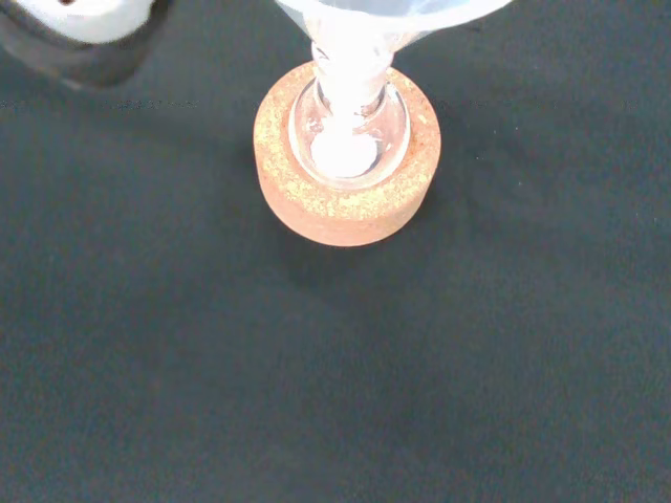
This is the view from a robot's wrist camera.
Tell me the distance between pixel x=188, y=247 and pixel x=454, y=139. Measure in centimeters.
It's about 13.1 cm.
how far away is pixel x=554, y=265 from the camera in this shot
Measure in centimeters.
The camera is 28.0 cm from pixel x=554, y=265.
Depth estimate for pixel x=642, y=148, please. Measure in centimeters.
Pixel x=642, y=148 sits about 30.3 cm away.
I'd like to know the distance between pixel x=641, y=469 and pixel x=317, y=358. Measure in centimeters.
The distance is about 13.4 cm.
